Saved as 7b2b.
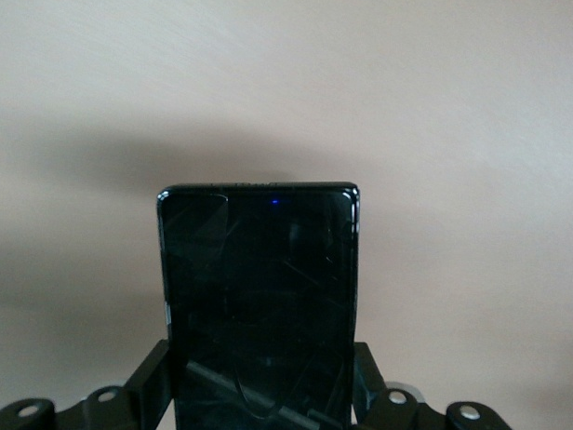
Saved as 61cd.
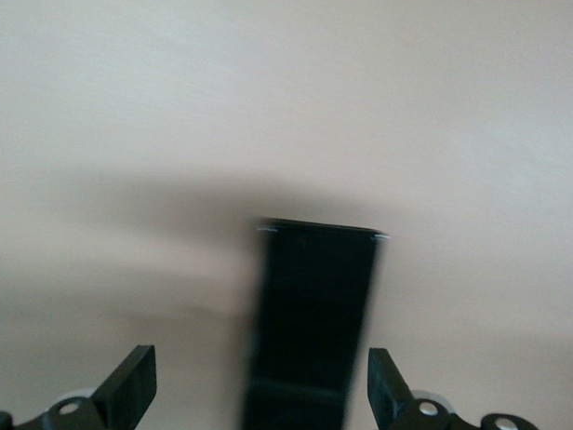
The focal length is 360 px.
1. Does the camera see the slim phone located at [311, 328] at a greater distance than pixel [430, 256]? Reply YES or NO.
NO
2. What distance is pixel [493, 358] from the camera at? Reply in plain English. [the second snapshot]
10.4 inches or so.
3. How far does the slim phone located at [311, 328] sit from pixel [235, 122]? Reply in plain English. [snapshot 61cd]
Estimated: 4.7 inches.
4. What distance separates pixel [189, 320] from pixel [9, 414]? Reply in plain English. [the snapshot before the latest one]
Approximately 2.3 inches.
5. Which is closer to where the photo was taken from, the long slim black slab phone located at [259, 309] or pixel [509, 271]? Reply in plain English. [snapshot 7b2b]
The nearer one is the long slim black slab phone located at [259, 309].
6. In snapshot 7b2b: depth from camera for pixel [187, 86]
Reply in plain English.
Looks like 7.1 inches.
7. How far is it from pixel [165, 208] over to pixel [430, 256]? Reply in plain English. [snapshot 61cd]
That's roughly 6.5 inches.
